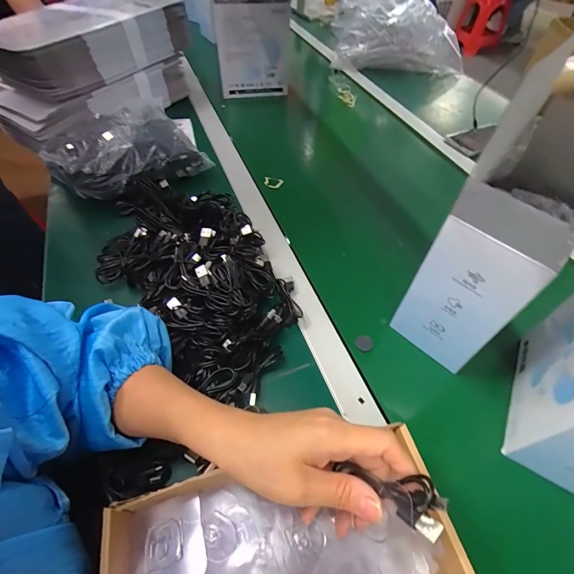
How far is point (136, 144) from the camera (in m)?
0.521
